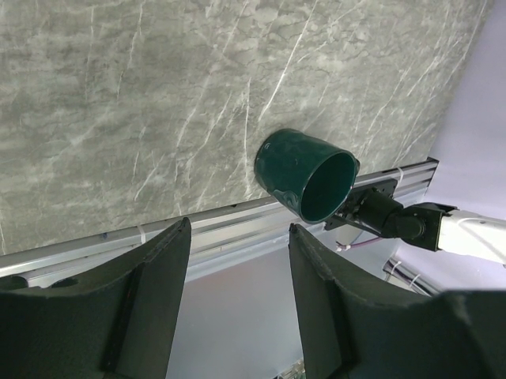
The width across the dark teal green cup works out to 80 millimeters.
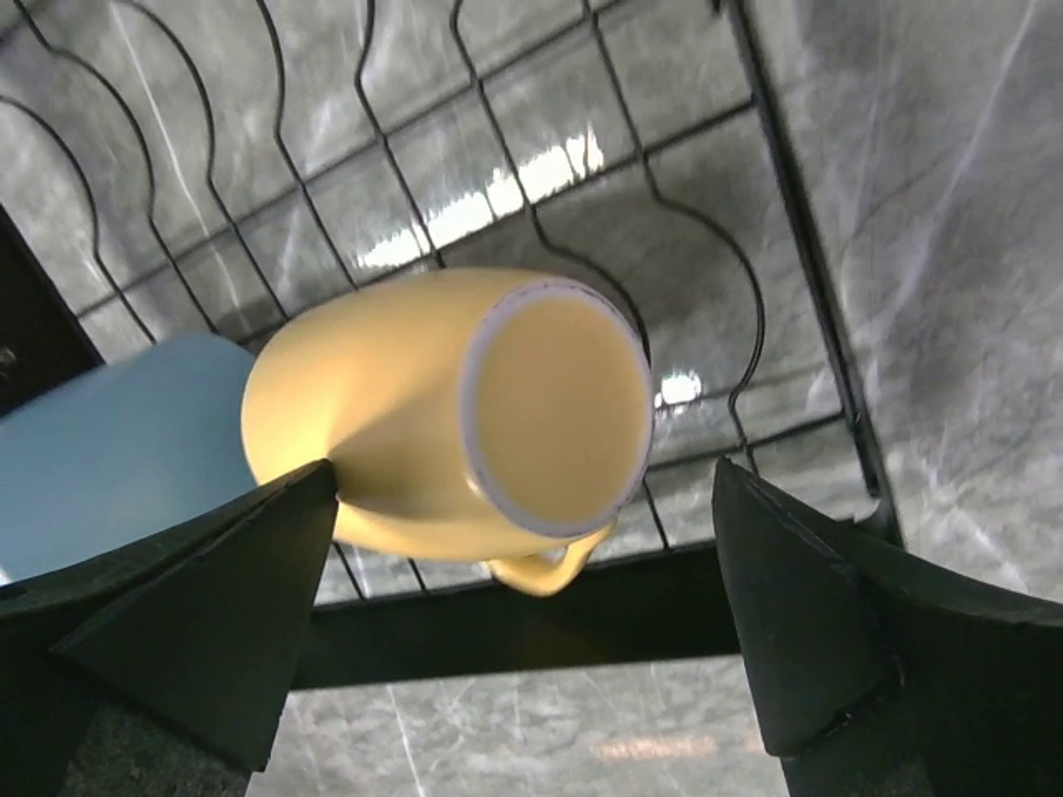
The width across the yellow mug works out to 69 millimeters.
